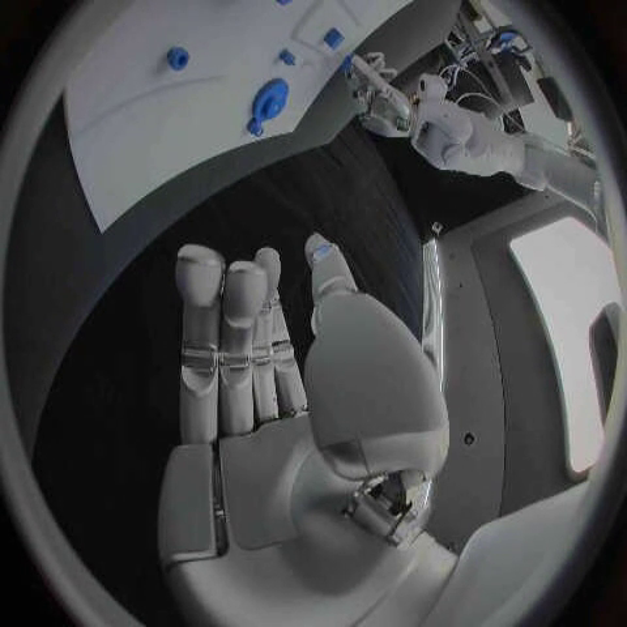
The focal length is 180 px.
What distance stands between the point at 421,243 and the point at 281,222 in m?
3.285

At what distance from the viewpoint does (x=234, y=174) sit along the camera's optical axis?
30.6 centimetres

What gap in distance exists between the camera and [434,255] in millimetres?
2781

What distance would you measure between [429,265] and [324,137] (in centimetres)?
309.7

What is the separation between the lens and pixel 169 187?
176 mm

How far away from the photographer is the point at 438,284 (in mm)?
2416

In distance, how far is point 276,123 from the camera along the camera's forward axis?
25.3 cm

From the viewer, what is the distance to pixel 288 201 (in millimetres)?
837

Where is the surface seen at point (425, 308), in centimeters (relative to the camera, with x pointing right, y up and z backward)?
(180.5, 4.4, -237.6)

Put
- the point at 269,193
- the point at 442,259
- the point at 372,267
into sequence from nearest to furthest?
the point at 269,193 < the point at 372,267 < the point at 442,259

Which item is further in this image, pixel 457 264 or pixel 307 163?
pixel 457 264

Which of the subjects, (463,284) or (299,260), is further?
(463,284)

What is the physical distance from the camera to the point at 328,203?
3.458ft

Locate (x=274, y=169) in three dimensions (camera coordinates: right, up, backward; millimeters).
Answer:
(-178, 608, -805)

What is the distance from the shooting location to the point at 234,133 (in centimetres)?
19.7

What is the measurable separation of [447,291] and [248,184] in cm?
279.6

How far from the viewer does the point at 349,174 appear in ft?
4.329

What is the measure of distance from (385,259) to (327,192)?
0.813 metres

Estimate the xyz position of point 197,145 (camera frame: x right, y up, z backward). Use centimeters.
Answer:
(-14.1, 17.0, -15.8)

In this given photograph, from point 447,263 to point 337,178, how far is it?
2.491 meters

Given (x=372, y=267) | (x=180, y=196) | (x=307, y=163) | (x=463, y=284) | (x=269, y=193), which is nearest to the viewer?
(x=180, y=196)

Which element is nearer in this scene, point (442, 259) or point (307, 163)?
point (307, 163)

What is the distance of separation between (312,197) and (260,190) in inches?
13.75
